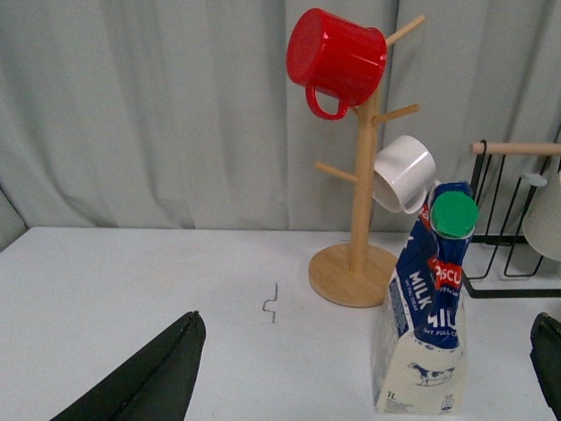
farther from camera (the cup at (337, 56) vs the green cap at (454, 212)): cup
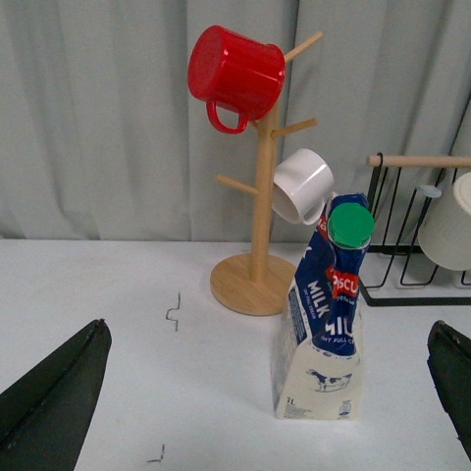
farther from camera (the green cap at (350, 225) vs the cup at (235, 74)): cup
